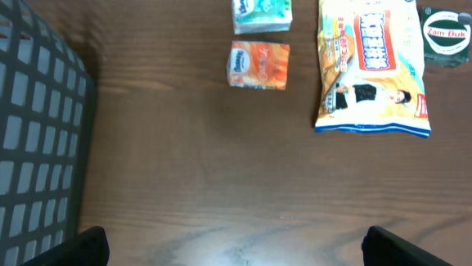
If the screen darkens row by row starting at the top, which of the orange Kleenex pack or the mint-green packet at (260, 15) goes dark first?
the mint-green packet
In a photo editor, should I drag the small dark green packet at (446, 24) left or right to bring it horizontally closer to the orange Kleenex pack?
left
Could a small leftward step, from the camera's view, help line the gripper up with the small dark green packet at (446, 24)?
no
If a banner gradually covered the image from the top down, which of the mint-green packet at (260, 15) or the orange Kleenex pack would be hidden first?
the mint-green packet
